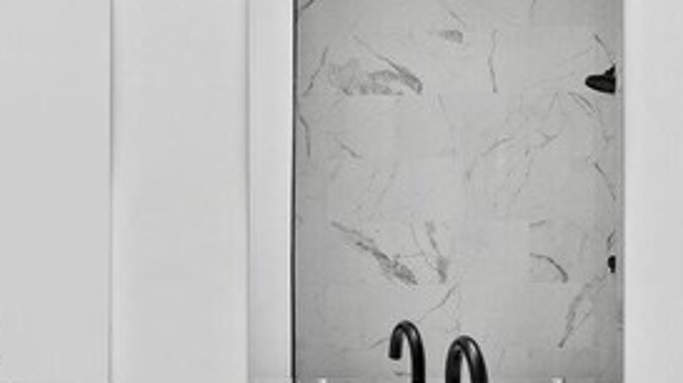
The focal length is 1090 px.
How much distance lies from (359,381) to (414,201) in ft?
0.91

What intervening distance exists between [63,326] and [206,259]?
231 millimetres

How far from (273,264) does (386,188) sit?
0.20m

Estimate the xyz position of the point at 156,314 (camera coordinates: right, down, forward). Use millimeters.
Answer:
(-271, 180, 1575)

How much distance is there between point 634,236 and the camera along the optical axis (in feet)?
5.51

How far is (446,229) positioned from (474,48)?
0.88 ft

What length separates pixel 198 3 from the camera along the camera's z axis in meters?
1.62

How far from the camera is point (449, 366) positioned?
150 cm

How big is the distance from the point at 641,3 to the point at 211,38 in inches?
25.1

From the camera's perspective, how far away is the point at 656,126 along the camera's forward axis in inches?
66.7

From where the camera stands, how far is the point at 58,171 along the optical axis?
5.10ft

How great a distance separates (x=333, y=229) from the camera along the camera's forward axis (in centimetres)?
161

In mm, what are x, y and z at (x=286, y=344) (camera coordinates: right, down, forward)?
(-81, 224, 1595)

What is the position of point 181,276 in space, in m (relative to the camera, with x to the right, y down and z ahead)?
(-0.23, 0.12, 1.58)

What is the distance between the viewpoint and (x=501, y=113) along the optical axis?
1.66 meters

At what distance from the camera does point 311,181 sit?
161cm

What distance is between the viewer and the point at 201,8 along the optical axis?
5.31ft

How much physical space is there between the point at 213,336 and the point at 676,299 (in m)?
0.68
